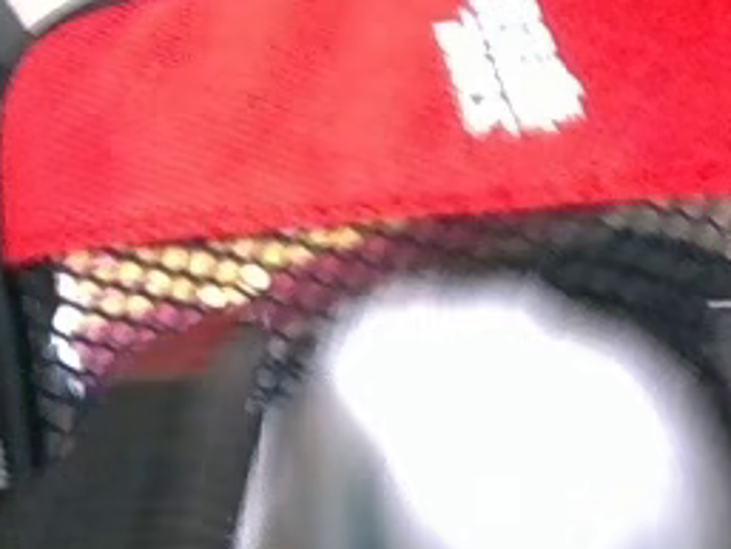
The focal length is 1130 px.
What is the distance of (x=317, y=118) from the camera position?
0.166 meters

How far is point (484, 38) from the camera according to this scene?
164 mm

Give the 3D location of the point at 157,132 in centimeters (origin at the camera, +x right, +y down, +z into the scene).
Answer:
(-3.3, -2.3, 17.5)

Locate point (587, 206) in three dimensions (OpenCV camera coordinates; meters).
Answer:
(0.030, -0.009, 0.148)

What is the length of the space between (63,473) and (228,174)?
0.094m

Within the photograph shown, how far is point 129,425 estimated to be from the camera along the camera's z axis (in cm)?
8.0

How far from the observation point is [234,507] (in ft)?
0.273

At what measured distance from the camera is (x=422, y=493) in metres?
0.096

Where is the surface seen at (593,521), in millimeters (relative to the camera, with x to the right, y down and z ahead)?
(19, 21, 93)

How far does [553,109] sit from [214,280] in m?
0.054

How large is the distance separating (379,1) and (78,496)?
117mm

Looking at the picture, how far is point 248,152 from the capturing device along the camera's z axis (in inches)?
6.57

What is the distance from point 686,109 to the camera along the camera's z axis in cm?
15.2

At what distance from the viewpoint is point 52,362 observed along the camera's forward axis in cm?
17.1

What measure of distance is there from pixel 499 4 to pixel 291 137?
0.037 m

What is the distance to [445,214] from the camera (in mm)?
153

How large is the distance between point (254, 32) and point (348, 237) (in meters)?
0.044
